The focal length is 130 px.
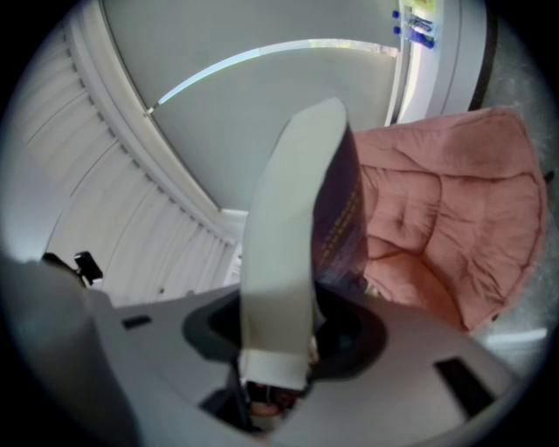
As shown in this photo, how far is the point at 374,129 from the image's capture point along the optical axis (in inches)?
15.18

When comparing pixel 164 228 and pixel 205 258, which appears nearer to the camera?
pixel 164 228

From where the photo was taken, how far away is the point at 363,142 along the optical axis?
17.66 inches

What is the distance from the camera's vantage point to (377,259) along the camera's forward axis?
48.8 cm

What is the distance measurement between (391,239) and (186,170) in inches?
81.88

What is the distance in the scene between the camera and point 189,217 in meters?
1.919

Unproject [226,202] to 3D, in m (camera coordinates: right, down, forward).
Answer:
(-0.871, -0.300, 1.945)

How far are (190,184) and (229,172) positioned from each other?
0.679 metres

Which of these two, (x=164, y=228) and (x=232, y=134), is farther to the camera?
(x=164, y=228)

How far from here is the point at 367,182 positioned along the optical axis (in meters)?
0.545

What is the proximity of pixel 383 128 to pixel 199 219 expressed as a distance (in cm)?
247.0

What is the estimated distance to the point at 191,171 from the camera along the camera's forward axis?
144.8 cm

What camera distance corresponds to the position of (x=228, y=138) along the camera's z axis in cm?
98.5

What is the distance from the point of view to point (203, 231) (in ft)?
7.489

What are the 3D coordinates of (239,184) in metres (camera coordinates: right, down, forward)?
(-0.518, -0.446, 1.520)

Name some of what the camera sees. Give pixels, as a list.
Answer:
- pink chair (445, 217)

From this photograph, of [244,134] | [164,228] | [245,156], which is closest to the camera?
[244,134]

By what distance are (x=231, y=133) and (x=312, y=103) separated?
0.673 metres
